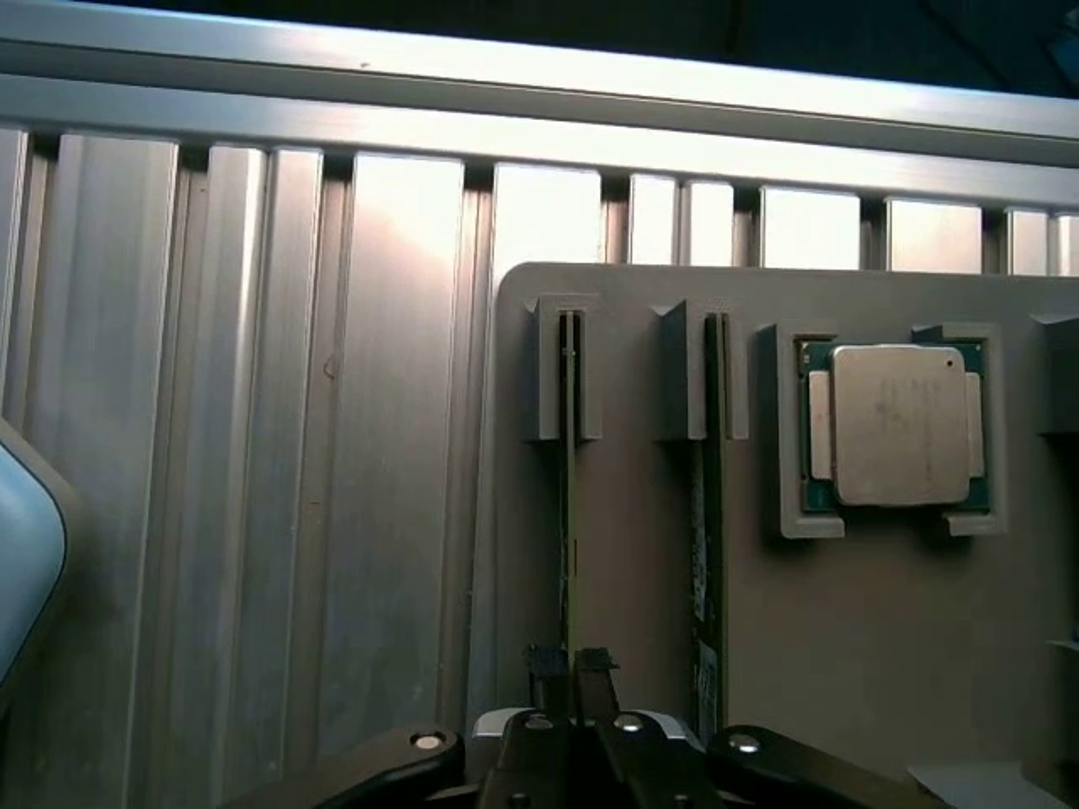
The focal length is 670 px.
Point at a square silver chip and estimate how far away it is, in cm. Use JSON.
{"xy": [897, 395], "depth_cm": 17.4}
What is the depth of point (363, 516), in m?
0.183
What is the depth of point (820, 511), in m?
0.175
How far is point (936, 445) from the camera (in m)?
0.174
